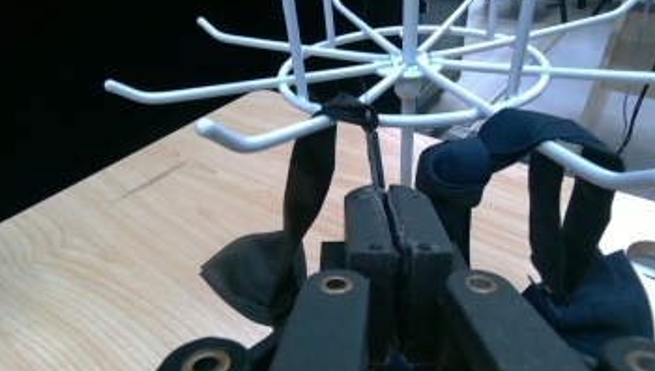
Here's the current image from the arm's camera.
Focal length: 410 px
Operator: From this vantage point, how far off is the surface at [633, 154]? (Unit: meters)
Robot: 1.481 m
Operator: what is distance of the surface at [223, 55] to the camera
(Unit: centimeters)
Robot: 114.5 cm
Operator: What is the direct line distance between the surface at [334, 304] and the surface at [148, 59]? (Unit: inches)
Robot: 40.9 in
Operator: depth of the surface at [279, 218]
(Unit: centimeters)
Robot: 39.8 cm
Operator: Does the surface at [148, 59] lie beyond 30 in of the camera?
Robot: Yep
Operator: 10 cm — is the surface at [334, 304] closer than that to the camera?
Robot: Yep
